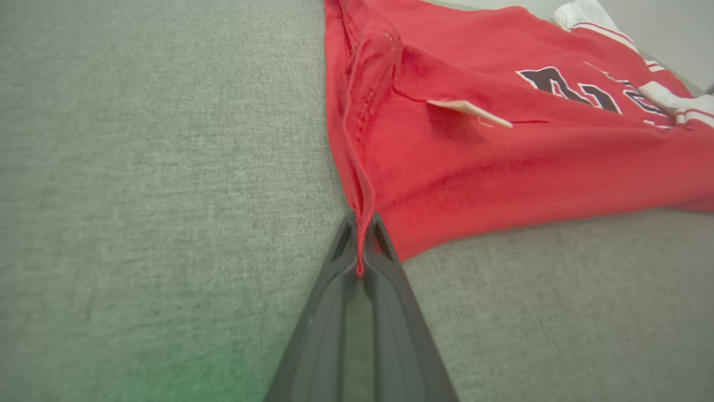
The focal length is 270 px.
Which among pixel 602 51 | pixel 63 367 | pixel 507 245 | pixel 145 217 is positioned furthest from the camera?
pixel 602 51

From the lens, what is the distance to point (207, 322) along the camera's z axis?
0.08 metres

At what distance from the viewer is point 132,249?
85mm

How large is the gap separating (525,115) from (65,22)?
270 millimetres

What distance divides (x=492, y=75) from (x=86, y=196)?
22.3cm

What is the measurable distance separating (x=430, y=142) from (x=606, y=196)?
0.10 meters

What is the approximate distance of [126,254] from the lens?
0.08m

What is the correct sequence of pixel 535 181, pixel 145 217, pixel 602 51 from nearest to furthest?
pixel 145 217
pixel 535 181
pixel 602 51

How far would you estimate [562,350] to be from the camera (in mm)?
100

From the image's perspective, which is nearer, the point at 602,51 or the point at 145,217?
the point at 145,217

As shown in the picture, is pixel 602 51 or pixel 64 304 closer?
pixel 64 304

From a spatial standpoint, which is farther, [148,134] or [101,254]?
[148,134]

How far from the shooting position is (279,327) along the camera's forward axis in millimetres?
84

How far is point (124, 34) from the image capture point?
138 mm

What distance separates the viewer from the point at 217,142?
11.0 centimetres

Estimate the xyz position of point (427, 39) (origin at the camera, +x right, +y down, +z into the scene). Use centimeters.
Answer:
(5.2, -12.6, 19.5)

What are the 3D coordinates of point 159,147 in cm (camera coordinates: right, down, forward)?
(-7.7, -2.5, 10.4)

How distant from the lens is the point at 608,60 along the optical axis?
0.25 meters

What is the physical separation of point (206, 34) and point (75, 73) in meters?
0.07

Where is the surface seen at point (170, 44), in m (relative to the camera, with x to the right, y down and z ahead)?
(-0.099, -0.088, 0.139)

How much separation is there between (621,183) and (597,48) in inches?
7.59

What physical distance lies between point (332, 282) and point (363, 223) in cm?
3.0

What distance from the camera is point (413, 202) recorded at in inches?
4.58
